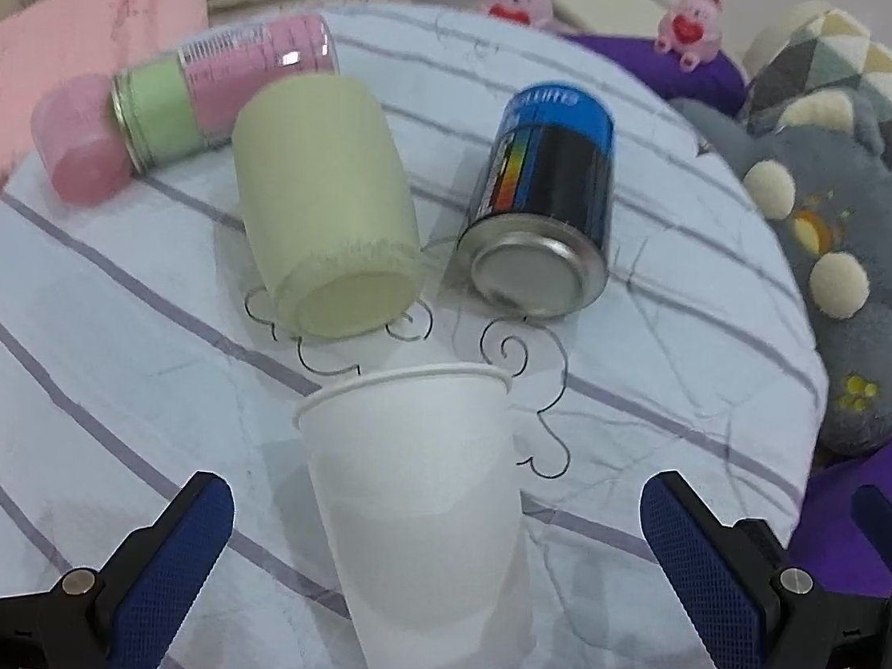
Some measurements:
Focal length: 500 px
Query: Which sits in front relative to the camera, the white paper cup at pixel column 421, row 529 or the blue can?
A. the white paper cup
B. the blue can
Result: A
Query: Depth of the striped quilt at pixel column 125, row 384 from the viewer?
A. 41 centimetres
B. 19 centimetres
Result: B
Query: Now find how far the white paper cup at pixel column 421, row 529 is from the striped quilt.
A. 26 centimetres
B. 15 centimetres
C. 45 centimetres
D. 77 centimetres
Result: B
Query: Please tell me whether the green cup at pixel column 325, row 208 or the pink bottle is farther from the camera.
A. the pink bottle
B. the green cup
Result: A
Query: I'm wondering whether the blue can is less wide than 9 centimetres.
A. No
B. Yes
Result: B
Query: Could you tell me the width of the green cup at pixel column 325, row 208?
A. 12 centimetres
B. 4 centimetres
C. 19 centimetres
D. 7 centimetres
Result: D
